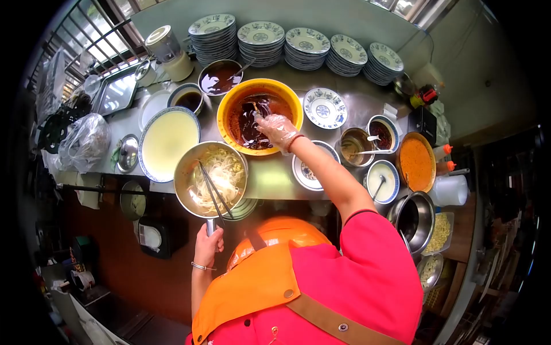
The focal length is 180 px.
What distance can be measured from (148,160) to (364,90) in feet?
3.528

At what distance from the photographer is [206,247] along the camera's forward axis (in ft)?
1.250

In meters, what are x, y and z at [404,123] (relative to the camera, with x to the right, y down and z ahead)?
(0.707, -0.281, 0.767)

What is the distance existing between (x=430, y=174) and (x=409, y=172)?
0.202 meters

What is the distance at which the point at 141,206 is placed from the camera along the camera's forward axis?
121.1 centimetres

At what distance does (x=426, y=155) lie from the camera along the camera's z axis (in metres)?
0.659

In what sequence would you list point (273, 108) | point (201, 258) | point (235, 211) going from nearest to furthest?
point (201, 258) → point (273, 108) → point (235, 211)

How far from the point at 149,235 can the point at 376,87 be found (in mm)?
1714

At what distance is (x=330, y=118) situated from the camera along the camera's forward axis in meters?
0.716

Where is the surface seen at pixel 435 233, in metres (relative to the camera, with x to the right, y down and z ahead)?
(0.836, 0.312, 0.606)

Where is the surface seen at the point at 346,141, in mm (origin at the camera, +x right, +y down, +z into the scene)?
(303, -146, 728)

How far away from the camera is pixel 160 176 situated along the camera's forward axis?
54.2 centimetres

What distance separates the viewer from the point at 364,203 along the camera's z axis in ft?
1.134

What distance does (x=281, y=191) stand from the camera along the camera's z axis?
101.8 cm

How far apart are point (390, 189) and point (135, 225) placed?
74.25 inches

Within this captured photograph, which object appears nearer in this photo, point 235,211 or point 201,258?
point 201,258

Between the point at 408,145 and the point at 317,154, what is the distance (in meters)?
0.555

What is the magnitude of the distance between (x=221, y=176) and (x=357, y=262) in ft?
1.347

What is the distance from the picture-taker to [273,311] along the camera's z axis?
0.580 ft

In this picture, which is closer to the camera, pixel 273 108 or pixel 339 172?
pixel 339 172

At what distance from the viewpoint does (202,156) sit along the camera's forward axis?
521mm

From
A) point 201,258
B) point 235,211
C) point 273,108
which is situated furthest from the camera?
point 235,211
